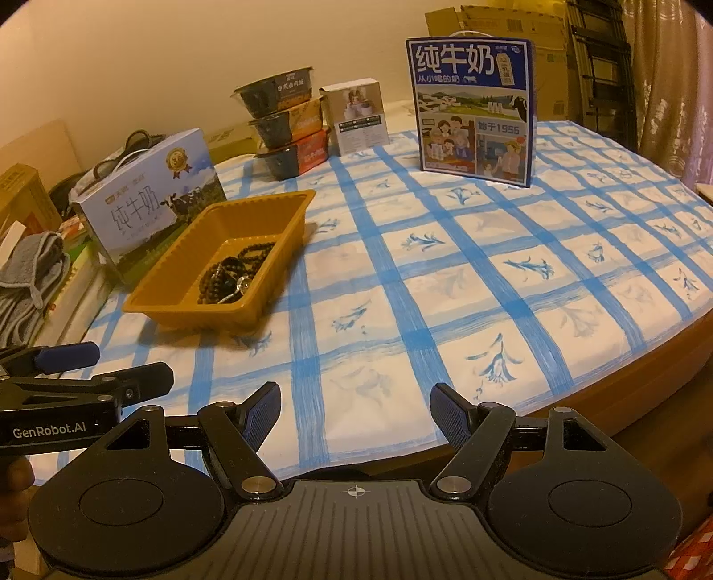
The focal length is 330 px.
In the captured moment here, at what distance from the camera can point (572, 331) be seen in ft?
0.95

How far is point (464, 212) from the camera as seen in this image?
1.607 feet

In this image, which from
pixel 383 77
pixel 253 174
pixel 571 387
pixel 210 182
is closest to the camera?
pixel 571 387

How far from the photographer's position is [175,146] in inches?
19.58

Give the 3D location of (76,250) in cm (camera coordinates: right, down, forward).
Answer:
(-56.2, -11.7, 49.0)

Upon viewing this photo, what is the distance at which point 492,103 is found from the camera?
0.46m

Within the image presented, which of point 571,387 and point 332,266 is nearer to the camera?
point 571,387

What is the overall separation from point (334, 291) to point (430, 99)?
16.43 inches

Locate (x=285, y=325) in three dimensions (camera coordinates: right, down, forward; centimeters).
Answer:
(-7.9, 1.9, 37.5)

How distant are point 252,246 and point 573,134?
96.2 cm

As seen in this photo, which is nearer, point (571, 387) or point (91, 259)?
point (571, 387)

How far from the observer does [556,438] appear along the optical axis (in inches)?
2.59

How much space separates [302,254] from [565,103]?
3.569 feet

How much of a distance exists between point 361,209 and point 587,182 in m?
0.47

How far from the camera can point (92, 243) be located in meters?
0.51

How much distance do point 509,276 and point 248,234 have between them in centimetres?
42.1

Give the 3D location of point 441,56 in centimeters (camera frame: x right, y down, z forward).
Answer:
(15.0, -43.9, 44.7)

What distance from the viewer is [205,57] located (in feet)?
3.13

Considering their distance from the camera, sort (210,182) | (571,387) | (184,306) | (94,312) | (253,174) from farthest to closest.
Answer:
(253,174) > (210,182) > (94,312) > (184,306) > (571,387)

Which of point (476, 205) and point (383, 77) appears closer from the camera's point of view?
point (476, 205)

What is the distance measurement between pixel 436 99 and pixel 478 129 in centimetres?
9.5

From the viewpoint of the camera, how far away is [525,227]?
434 millimetres

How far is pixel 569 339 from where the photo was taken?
0.28m
